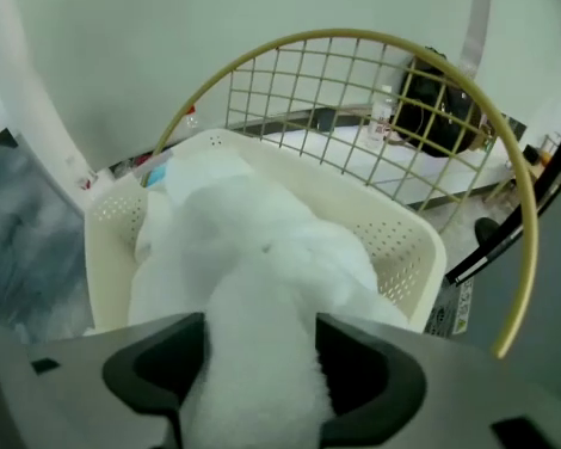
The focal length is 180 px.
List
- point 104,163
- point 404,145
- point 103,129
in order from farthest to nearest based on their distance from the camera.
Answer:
point 404,145 → point 104,163 → point 103,129

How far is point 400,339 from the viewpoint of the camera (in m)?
0.055

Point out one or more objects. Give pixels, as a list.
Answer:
- white perforated basket [408,245]

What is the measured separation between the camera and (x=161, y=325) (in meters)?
0.059

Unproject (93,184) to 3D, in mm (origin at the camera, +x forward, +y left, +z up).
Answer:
(403, 609, 137)

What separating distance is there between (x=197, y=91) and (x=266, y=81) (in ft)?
0.997

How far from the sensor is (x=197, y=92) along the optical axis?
26.7cm

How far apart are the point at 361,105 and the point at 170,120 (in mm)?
712

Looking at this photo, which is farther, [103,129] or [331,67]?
[331,67]

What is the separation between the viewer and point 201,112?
1.541 feet

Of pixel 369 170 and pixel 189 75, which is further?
pixel 369 170

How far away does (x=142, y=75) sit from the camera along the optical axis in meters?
0.324

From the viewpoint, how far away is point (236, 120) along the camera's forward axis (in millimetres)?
535

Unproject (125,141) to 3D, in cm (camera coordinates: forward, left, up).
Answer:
(41.9, 48.2, 27.0)

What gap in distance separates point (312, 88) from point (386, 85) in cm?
35.6

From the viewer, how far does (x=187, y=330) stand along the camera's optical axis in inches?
2.57

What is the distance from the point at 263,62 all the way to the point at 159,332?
0.638 meters

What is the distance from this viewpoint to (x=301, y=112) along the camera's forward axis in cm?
59.8
